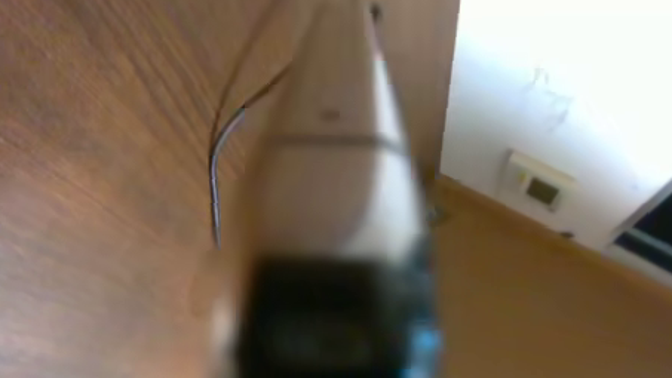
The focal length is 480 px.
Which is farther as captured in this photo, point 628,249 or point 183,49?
point 628,249

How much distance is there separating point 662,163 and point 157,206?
69.1cm

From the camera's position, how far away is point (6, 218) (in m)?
0.256

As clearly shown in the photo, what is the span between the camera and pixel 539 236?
106.5 centimetres

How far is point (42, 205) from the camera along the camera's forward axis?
0.271 m

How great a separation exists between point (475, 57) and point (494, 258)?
0.498 meters

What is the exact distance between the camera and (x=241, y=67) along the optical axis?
14.06 inches

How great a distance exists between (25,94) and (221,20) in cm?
13.0

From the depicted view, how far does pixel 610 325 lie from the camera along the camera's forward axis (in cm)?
95.5

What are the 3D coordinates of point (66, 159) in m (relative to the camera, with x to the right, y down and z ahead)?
(-0.151, -0.016, 0.270)

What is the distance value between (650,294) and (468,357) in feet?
1.308

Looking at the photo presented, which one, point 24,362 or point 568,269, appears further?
point 568,269

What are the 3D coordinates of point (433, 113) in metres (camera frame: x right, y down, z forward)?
(0.171, -0.131, 0.843)

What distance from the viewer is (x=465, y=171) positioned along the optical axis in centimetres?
107.0

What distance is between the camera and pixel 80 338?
0.353 meters

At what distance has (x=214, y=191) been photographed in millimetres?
405

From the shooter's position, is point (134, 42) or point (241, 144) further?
point (241, 144)
